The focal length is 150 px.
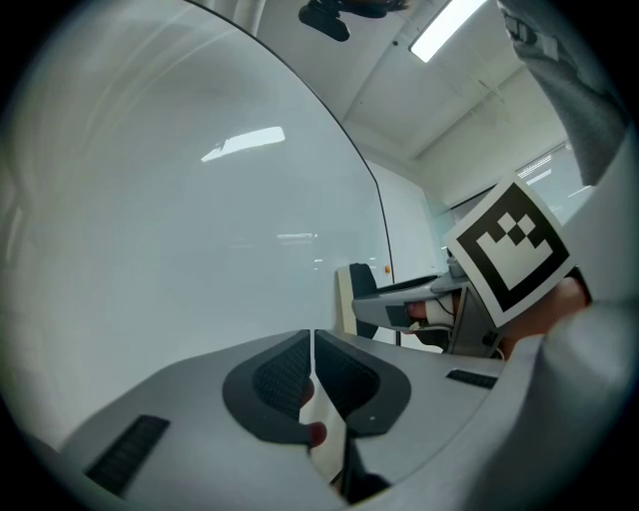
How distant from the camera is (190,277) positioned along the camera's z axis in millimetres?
71

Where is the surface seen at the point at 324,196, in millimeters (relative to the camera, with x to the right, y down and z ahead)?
(8, -92, 222)

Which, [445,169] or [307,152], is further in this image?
[445,169]

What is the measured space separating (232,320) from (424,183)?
3.48 m

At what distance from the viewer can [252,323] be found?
98 millimetres

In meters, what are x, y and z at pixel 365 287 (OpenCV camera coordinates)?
(0.059, 0.041, 0.186)

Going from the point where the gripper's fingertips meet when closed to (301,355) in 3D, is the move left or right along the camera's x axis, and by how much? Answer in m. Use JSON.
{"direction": "left", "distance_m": 0.021}

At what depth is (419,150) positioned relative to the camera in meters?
2.18

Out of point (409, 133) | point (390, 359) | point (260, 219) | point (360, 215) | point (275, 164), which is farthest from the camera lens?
point (409, 133)

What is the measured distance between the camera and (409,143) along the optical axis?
6.835 feet

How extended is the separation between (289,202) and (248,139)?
77mm

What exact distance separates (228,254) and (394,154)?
2959mm

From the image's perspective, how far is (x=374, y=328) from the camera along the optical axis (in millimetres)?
179

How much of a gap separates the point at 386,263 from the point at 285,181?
0.48 m

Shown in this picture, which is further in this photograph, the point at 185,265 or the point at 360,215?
the point at 360,215

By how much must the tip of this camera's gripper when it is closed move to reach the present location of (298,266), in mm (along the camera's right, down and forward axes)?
(-29, -42, 39)

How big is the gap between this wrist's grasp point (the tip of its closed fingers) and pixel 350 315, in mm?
80

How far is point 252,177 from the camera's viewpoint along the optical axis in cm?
11.8

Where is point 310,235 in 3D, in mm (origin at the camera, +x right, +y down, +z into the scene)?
(-11, -24, 174)

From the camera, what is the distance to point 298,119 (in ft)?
0.66

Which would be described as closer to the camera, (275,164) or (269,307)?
(269,307)

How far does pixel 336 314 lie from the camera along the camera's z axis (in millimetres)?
190

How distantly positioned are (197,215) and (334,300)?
17.2 cm

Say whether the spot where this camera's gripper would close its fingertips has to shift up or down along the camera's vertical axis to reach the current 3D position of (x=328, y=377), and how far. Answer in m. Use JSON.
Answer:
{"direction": "down", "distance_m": 0.029}

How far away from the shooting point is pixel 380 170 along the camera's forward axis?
59.21 inches

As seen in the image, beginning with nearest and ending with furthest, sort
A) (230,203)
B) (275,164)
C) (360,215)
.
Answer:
(230,203) < (275,164) < (360,215)

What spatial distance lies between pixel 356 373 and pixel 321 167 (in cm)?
27.2
